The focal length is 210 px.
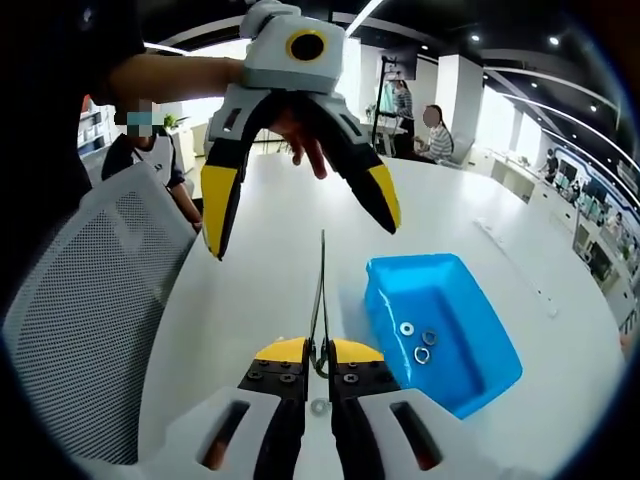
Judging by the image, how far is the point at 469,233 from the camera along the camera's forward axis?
1.169 ft

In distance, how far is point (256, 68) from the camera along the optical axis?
0.336ft

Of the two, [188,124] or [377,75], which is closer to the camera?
[377,75]

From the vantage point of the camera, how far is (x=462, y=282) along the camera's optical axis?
200mm

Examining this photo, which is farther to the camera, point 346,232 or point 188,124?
point 188,124

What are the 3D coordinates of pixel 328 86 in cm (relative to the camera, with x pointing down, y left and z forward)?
(-12.8, -0.6, 13.6)

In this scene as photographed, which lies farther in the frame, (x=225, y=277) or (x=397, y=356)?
(x=225, y=277)

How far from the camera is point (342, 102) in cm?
15.3

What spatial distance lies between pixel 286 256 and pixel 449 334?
0.226 meters

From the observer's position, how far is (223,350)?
16.8cm

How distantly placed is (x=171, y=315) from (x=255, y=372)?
0.190 meters

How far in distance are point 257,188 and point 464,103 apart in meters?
4.394

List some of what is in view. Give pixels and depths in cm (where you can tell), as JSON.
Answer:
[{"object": "container", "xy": [480, 350], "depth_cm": 15.3}, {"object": "mesh chair", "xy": [91, 301]}]

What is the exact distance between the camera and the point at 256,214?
0.361m

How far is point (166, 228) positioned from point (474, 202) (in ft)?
2.381

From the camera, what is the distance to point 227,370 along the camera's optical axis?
6.04 inches

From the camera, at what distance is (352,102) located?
325.3 cm

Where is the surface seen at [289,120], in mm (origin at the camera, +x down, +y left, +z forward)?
(-113, 29, 167)
